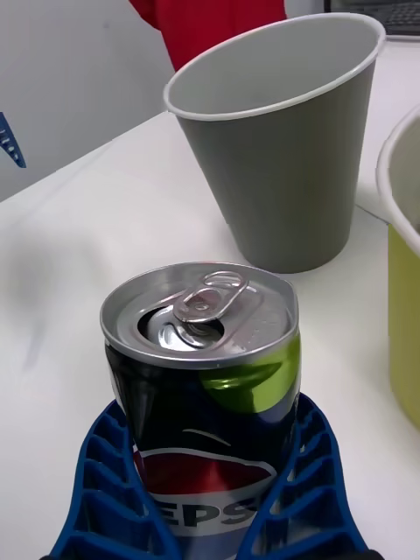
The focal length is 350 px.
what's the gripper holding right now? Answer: it's holding an opened soda can between its blue fingers.
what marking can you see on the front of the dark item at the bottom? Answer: it has a pepsi logo with part of the brand name showing below it.
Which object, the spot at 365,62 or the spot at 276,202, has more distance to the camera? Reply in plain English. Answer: Looking at the spot at 365,62 and the spot at 276,202, the one further back is the spot at 276,202.
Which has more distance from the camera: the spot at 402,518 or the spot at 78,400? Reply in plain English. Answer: Between the spot at 78,400 and the spot at 402,518, the one lying at greater depth is the spot at 78,400.
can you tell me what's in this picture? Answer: a blue gripper has an open pepsi can over a white table, with a gray cup behind it, part of a yellow-green cup on the right and something red in the background.
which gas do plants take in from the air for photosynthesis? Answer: plants take in carbon dioxide.
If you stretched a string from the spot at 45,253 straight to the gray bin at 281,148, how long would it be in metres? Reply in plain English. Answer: From the spot at 45,253 to the gray bin at 281,148 it is 0.491 metres.
